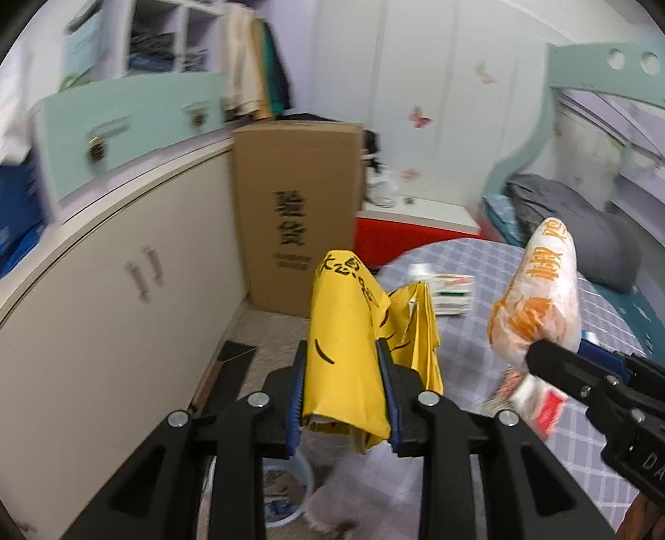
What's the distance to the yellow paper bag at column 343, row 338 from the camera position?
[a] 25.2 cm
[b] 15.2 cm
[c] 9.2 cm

c

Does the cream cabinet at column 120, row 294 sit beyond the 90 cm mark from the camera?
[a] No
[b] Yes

a

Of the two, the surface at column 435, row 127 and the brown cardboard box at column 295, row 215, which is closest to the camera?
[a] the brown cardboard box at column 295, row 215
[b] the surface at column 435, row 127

a

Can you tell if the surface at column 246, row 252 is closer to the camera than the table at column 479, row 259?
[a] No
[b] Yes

a

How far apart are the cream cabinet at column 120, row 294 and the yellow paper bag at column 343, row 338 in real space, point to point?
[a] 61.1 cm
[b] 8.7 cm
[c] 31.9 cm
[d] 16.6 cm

a

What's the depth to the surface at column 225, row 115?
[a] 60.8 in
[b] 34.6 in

b

